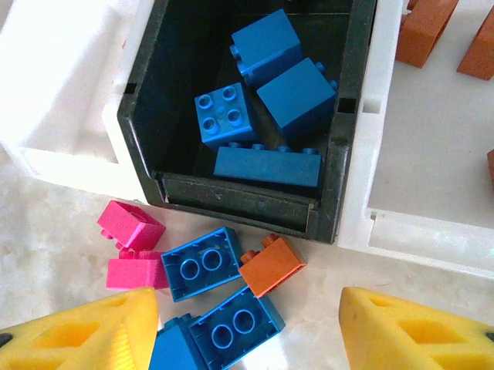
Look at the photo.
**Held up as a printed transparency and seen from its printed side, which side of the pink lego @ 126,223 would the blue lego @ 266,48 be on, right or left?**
right

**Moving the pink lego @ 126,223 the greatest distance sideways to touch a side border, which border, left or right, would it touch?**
right

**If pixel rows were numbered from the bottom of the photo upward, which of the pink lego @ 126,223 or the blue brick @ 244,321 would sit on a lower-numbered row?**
the blue brick

